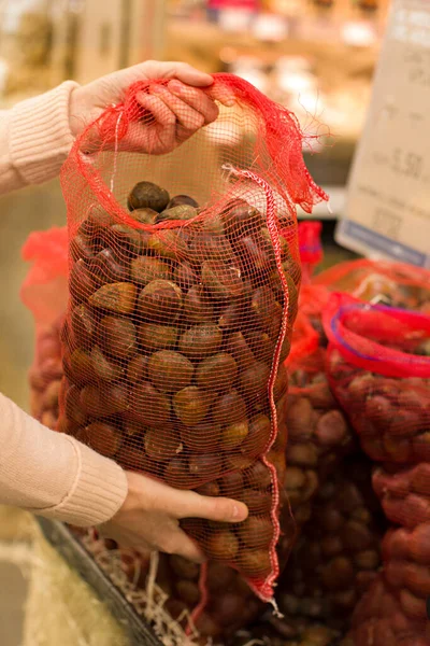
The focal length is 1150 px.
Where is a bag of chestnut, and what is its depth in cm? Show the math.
Location: (189, 307)
Endpoints: (163, 83), (211, 557)
Apparent size = √((211 − 163)² + (557 − 83)²) = 476 px
Actual size ≈ 38.0 cm
Depth = focal length × actual size ÷ apparent size = 1150 × 38.0 ÷ 476 = 91.8 cm
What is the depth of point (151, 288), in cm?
88.9
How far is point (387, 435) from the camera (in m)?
1.017
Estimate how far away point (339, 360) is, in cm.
106.0
